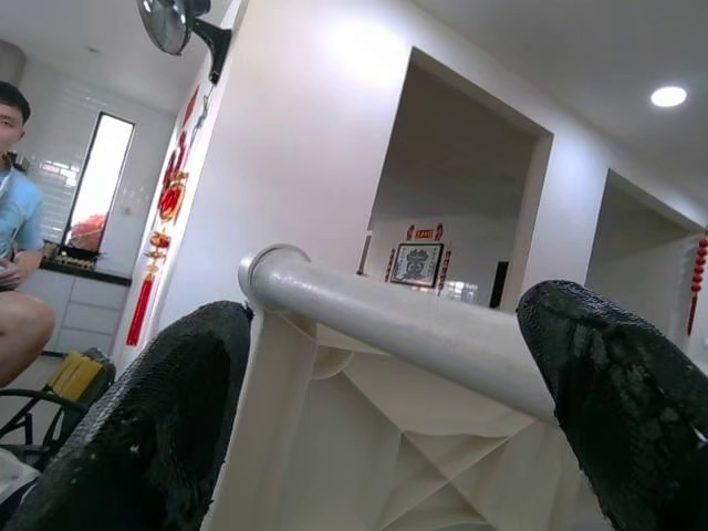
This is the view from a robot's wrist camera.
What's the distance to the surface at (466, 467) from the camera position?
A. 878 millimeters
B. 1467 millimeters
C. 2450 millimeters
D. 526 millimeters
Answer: D
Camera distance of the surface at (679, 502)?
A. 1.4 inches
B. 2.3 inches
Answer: B
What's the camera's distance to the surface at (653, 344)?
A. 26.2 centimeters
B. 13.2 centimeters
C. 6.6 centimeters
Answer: C
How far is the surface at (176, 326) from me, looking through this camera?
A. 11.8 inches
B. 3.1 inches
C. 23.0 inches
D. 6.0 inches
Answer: B
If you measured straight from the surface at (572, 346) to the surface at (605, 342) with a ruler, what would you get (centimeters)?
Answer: 0.8 centimeters.
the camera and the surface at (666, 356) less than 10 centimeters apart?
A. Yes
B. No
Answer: A
